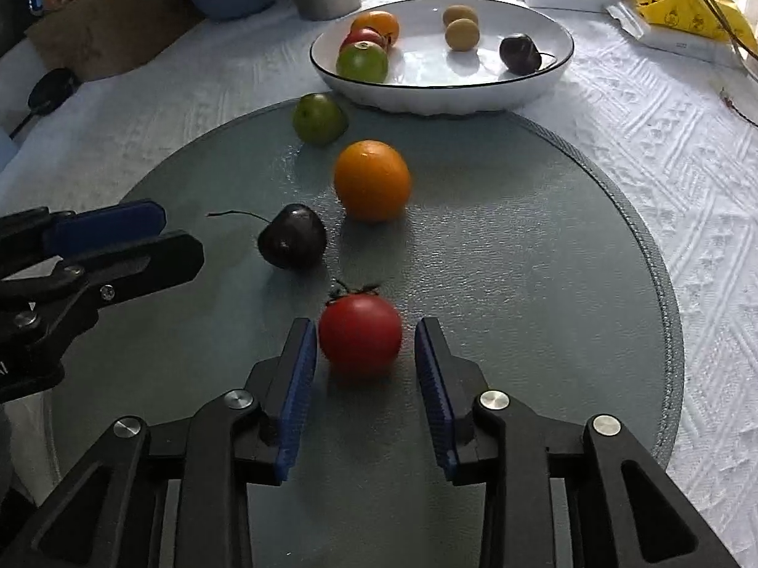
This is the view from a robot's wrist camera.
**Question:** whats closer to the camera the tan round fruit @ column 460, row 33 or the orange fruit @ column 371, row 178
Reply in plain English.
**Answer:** Comparing how far the tan round fruit @ column 460, row 33 and the orange fruit @ column 371, row 178 are from the camera, the nearer is the orange fruit.

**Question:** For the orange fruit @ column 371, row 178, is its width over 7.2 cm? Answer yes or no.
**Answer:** No

